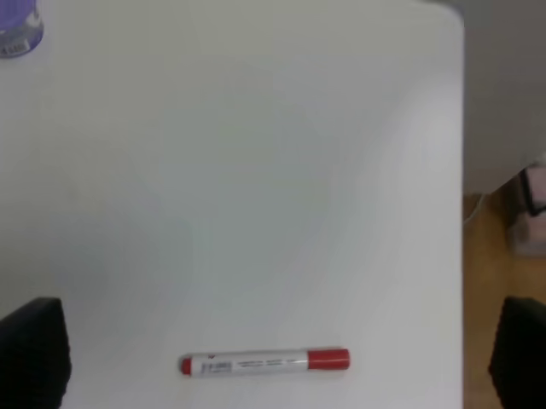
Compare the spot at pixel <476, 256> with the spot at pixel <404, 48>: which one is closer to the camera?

The spot at pixel <404, 48>, I think.

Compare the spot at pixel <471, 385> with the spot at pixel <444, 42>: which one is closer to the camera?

The spot at pixel <444, 42>, I think.

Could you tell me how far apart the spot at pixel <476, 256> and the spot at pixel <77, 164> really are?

Best guess: 1.141 metres.

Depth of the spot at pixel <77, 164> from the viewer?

The camera is 0.500 metres from the spot at pixel <77, 164>.

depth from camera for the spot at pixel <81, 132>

Somewhere near 0.514 metres.

